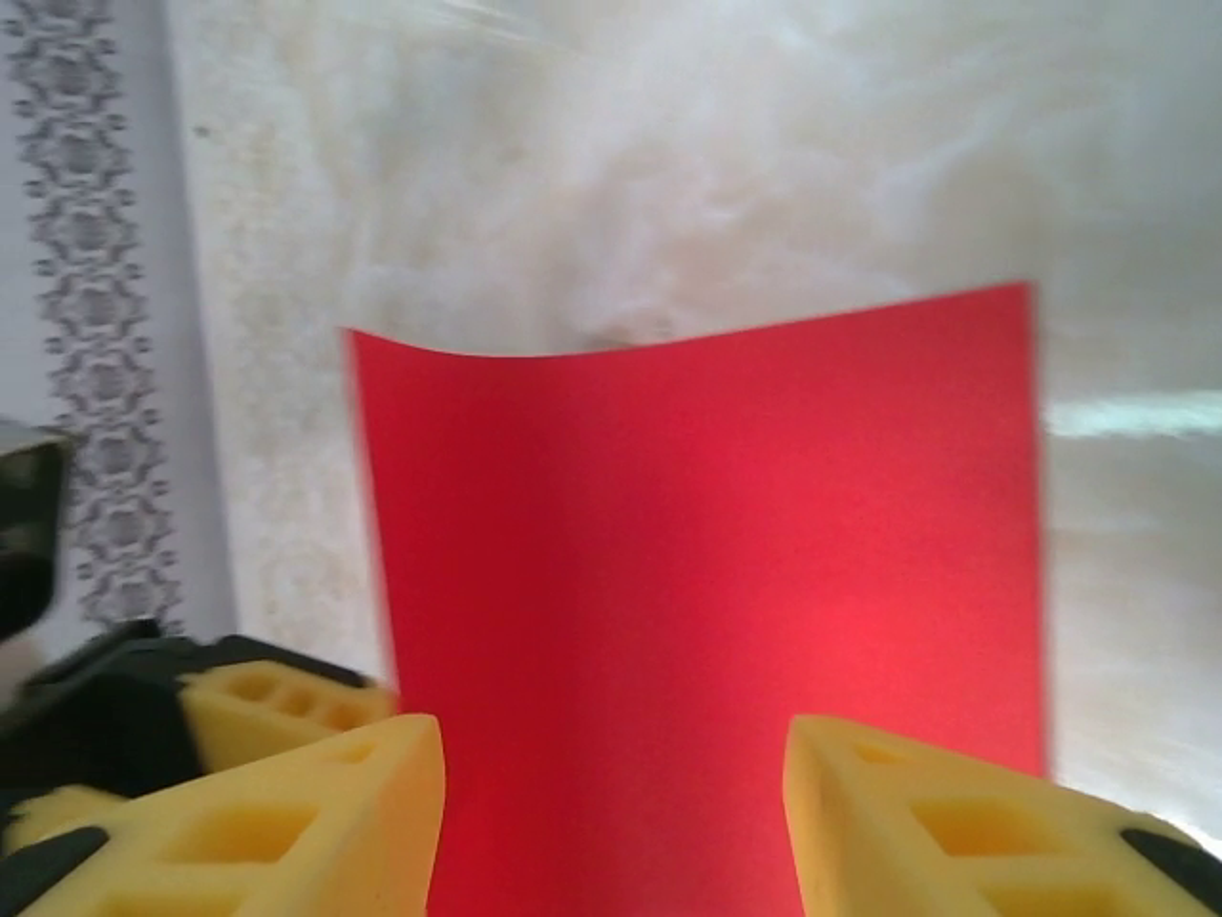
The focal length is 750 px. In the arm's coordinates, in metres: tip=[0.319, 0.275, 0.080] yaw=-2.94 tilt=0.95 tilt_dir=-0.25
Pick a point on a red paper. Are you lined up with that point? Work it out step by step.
Red paper: pixel (655, 553)
Going straight down, the gripper lands at: (916, 637)
Offset right in the image ≈ -0.070 m
Offset up in the image ≈ 0.005 m
Image right, in the arm's axes = (cos(yaw), sin(yaw)) = (cos(-2.94), sin(-2.94)) = (-0.980, -0.200)
Image up, in the arm's axes = (-sin(yaw), cos(yaw)) = (0.200, -0.980)
Move = offset right · image right + offset up · image up = -0.070 · (-0.980, -0.200) + 0.005 · (0.200, -0.980) = (0.070, 0.009) m
Target = tip + move = (0.319, 0.275) + (0.070, 0.009) = (0.389, 0.284) m
Length of the move = √(0.070² + 0.009²) = 0.071 m
Lined up (within 0.02 m)? 0.071 ≥ 0.02, so no
